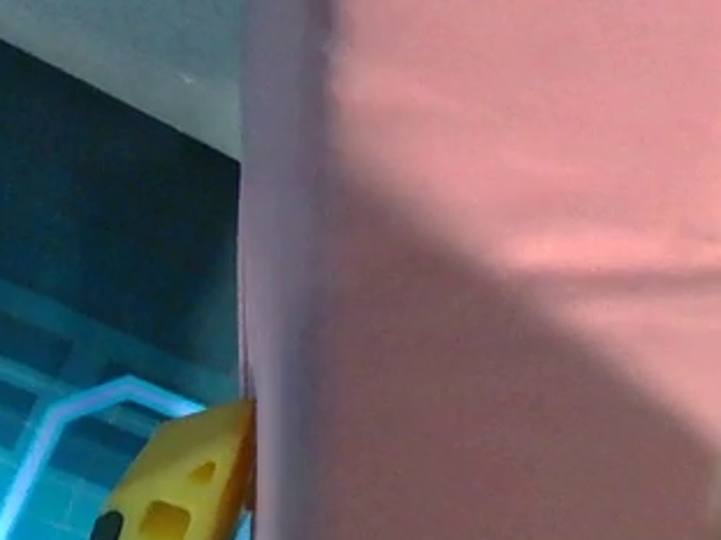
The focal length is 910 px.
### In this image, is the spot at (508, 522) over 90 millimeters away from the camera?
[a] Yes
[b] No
[b]

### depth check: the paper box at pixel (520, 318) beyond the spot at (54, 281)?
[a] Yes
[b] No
[b]

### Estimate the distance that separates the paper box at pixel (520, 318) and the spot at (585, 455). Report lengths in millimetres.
11 millimeters

